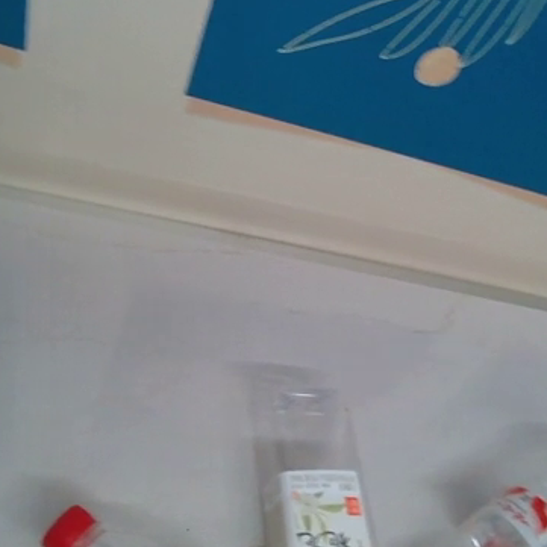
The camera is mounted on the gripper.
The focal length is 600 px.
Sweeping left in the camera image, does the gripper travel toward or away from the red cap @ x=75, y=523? Toward
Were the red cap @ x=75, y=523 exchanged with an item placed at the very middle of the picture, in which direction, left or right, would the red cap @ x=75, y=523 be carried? Right
